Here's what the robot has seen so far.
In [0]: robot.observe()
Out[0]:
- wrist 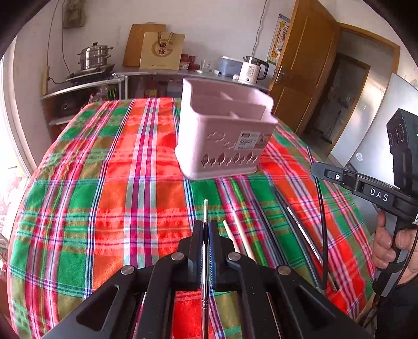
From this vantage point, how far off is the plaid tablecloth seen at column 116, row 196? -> In this image, the depth of the plaid tablecloth seen at column 116, row 196 is roughly 19.8 centimetres.
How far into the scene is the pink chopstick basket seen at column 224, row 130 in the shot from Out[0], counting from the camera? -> The scene depth at the pink chopstick basket seen at column 224, row 130 in the shot from Out[0] is 21.9 centimetres.
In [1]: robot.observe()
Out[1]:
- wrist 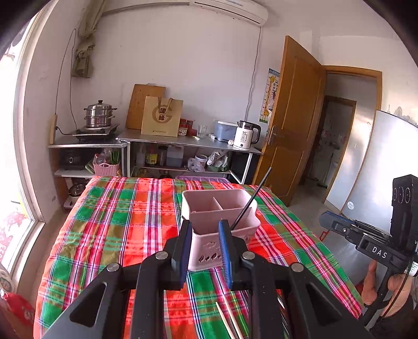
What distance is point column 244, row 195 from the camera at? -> From where the picture was taken, point column 244, row 195 is about 36.0 centimetres away.
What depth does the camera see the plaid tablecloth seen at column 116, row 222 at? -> The distance from the camera to the plaid tablecloth seen at column 116, row 222 is 35.3 centimetres.
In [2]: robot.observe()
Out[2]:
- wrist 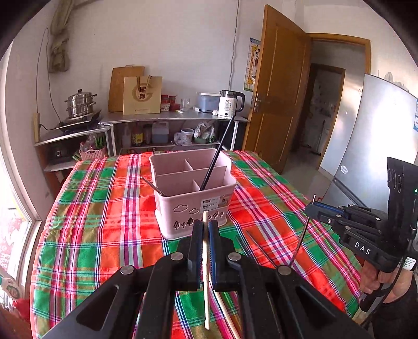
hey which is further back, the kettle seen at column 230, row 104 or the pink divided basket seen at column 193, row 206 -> When the kettle seen at column 230, row 104 and the pink divided basket seen at column 193, row 206 are compared by camera distance, the farther is the kettle.
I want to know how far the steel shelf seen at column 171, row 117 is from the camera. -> Seen from the camera, the steel shelf seen at column 171, row 117 lies at a depth of 115.5 centimetres.
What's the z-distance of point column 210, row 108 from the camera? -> The estimated depth of point column 210, row 108 from the camera is 142.9 centimetres.
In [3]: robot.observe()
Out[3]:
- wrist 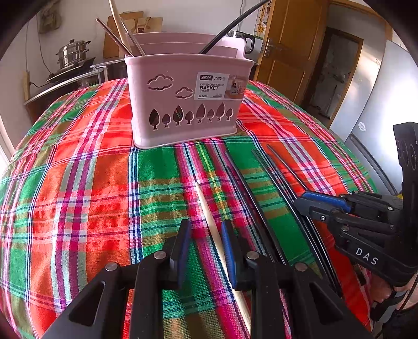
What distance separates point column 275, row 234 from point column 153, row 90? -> The vector from point column 275, row 234 to point column 153, row 90 has a length of 18.1 centimetres.
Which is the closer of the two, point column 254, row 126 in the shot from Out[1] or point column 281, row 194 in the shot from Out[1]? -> Of point column 254, row 126 in the shot from Out[1] and point column 281, row 194 in the shot from Out[1], the one in front from the camera's view is point column 254, row 126 in the shot from Out[1].
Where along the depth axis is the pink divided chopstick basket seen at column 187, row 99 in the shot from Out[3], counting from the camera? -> Looking through the camera, the pink divided chopstick basket seen at column 187, row 99 in the shot from Out[3] is about 16.7 centimetres away.
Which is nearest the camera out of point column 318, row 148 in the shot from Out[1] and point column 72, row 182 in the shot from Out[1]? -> Checking point column 318, row 148 in the shot from Out[1] against point column 72, row 182 in the shot from Out[1], the one with less depth is point column 72, row 182 in the shot from Out[1].
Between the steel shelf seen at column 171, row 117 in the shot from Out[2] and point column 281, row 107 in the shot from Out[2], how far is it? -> As the crow flies, point column 281, row 107 in the shot from Out[2] to the steel shelf seen at column 171, row 117 in the shot from Out[2] is 109.8 centimetres.
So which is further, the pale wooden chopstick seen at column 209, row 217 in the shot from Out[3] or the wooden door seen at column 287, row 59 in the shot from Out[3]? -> For the pale wooden chopstick seen at column 209, row 217 in the shot from Out[3] versus the wooden door seen at column 287, row 59 in the shot from Out[3], the deeper object is the wooden door.
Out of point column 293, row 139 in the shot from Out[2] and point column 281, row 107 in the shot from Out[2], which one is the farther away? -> In terms of distance to the camera, between point column 293, row 139 in the shot from Out[2] and point column 281, row 107 in the shot from Out[2] the larger belongs to point column 293, row 139 in the shot from Out[2].
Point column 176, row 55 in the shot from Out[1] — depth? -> The depth of point column 176, row 55 in the shot from Out[1] is 127.1 centimetres.
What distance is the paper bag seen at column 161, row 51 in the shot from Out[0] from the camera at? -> The distance from the camera to the paper bag seen at column 161, row 51 in the shot from Out[0] is 93.7 centimetres.
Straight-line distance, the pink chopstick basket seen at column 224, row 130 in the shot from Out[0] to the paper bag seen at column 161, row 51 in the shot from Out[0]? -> The pink chopstick basket seen at column 224, row 130 in the shot from Out[0] and the paper bag seen at column 161, row 51 in the shot from Out[0] are 117.5 centimetres apart.
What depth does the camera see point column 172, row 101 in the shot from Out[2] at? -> Looking through the camera, point column 172, row 101 in the shot from Out[2] is about 143.0 centimetres away.
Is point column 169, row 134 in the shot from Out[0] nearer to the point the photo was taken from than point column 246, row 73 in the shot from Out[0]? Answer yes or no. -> yes
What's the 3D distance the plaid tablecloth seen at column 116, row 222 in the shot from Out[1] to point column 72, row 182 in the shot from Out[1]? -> A string stretched from the plaid tablecloth seen at column 116, row 222 in the shot from Out[1] to point column 72, row 182 in the shot from Out[1] would measure 129.5 centimetres.
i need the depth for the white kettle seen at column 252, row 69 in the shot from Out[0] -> The photo places the white kettle seen at column 252, row 69 in the shot from Out[0] at a depth of 104.1 centimetres.
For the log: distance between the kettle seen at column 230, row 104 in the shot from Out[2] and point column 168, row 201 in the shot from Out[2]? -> A string stretched from the kettle seen at column 230, row 104 in the shot from Out[2] to point column 168, row 201 in the shot from Out[2] would measure 116.0 centimetres.
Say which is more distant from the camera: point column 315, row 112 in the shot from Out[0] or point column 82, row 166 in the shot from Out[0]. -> Between point column 82, row 166 in the shot from Out[0] and point column 315, row 112 in the shot from Out[0], the one that lies farther from the camera is point column 315, row 112 in the shot from Out[0].
